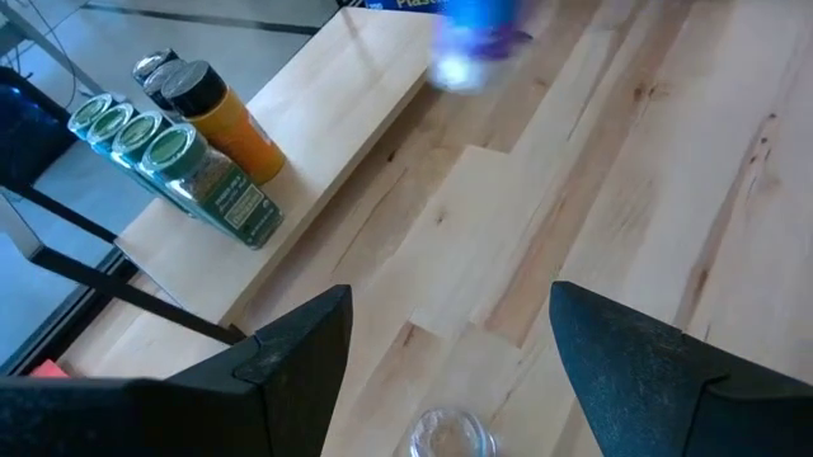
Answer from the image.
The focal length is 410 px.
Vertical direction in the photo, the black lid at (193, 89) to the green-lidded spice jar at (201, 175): down.
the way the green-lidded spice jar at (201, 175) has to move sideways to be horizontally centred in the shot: right.
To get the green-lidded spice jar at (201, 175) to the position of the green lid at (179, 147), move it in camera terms 0.9 centimetres left, 1.7 centimetres up and 1.2 centimetres back.
